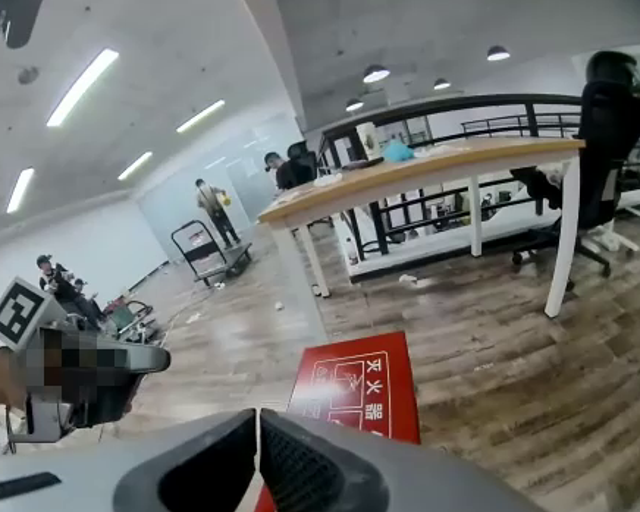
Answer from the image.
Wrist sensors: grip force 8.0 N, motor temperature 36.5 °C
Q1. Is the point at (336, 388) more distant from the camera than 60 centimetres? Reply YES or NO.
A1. NO.

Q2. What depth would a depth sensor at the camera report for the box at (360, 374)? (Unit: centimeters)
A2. 32 centimetres.

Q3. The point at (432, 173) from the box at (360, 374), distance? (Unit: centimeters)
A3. 57 centimetres.

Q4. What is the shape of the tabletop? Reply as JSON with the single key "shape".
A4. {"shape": "rectangular"}

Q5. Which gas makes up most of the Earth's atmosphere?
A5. Nitrogen

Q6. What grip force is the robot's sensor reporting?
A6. The reported grip force is 8.0 N.

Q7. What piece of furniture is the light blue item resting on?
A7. The wooden-topped table

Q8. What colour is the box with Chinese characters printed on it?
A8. The box is red.

